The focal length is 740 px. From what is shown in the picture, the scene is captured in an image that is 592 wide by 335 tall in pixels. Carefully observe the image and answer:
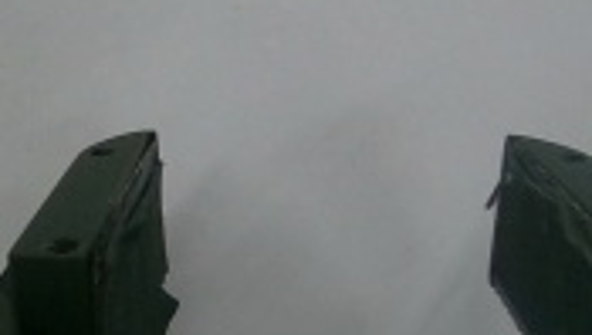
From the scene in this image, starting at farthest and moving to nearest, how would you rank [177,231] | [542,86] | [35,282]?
[542,86]
[177,231]
[35,282]

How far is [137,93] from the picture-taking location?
131 mm

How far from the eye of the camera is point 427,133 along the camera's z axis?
0.140 m

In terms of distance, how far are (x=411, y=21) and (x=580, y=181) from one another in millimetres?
65

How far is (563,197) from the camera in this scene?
89mm

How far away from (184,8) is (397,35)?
41 mm

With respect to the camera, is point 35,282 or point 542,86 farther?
point 542,86

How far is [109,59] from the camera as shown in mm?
132

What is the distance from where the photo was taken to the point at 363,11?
14.5 cm

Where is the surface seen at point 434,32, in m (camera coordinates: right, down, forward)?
(0.027, -0.027, 0.147)

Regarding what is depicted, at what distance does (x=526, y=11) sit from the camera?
0.152 meters

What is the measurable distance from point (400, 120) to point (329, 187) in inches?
0.78

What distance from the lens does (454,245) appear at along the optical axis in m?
0.134

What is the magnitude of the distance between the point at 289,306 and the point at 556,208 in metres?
0.052

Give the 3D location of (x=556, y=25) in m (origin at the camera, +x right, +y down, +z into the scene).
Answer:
(0.053, -0.029, 0.153)

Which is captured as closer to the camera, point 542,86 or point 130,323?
point 130,323

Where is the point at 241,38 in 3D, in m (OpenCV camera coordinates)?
(-0.010, -0.024, 0.138)

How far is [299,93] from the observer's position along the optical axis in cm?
13.7

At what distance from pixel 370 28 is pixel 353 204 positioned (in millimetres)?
36

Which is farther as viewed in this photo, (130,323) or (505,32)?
(505,32)

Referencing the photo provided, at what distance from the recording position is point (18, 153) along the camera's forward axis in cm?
12.4

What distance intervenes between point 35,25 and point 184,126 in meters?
0.032

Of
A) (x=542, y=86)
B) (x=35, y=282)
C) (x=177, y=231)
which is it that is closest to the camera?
(x=35, y=282)
